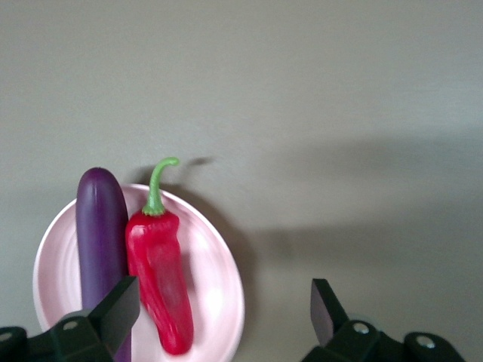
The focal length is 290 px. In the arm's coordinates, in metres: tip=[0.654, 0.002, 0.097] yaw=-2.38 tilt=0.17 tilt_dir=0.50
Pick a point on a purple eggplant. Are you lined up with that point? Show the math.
Purple eggplant: pixel (101, 213)
Going straight down, the gripper lands at: (251, 247)
Gap right in the image ≈ -0.104 m
Gap up in the image ≈ 0.040 m
Image right, in the arm's axes = (cos(yaw), sin(yaw)) = (cos(-2.38), sin(-2.38)) = (-0.724, -0.690)
Image up, in the arm's axes = (-sin(yaw), cos(yaw)) = (0.690, -0.724)
Move = gap right · image right + gap up · image up = -0.104 · (-0.724, -0.690) + 0.040 · (0.690, -0.724) = (0.103, 0.043) m
New position = tip + move = (0.654, 0.002) + (0.103, 0.043) = (0.757, 0.045) m
Length of the move = √(0.103² + 0.043²) = 0.112 m
Lined up (within 0.02 m)? 0.112 ≥ 0.02, so no
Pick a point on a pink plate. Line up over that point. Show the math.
Pink plate: pixel (212, 274)
Going straight down, the gripper lands at: (251, 247)
Gap right in the image ≈ -0.035 m
Gap up in the image ≈ -0.025 m
Image right, in the arm's axes = (cos(yaw), sin(yaw)) = (cos(-2.38), sin(-2.38)) = (-0.724, -0.690)
Image up, in the arm's axes = (-sin(yaw), cos(yaw)) = (0.690, -0.724)
Move = gap right · image right + gap up · image up = -0.035 · (-0.724, -0.690) + (-0.025) · (0.690, -0.724) = (0.008, 0.042) m
New position = tip + move = (0.654, 0.002) + (0.008, 0.042) = (0.662, 0.044) m
Length of the move = √(0.008² + 0.042²) = 0.043 m
Lined up before moving (within 0.02 m)? 0.043 ≥ 0.02, so no
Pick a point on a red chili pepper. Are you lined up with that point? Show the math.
Red chili pepper: pixel (152, 229)
Going straight down, the gripper lands at: (251, 247)
Gap right in the image ≈ -0.072 m
Gap up in the image ≈ 0.024 m
Image right, in the arm's axes = (cos(yaw), sin(yaw)) = (cos(-2.38), sin(-2.38)) = (-0.724, -0.690)
Image up, in the arm's axes = (-sin(yaw), cos(yaw)) = (0.690, -0.724)
Move = gap right · image right + gap up · image up = -0.072 · (-0.724, -0.690) + 0.024 · (0.690, -0.724) = (0.069, 0.032) m
New position = tip + move = (0.654, 0.002) + (0.069, 0.032) = (0.723, 0.034) m
Length of the move = √(0.069² + 0.032²) = 0.076 m
Lined up (within 0.02 m)? 0.076 ≥ 0.02, so no
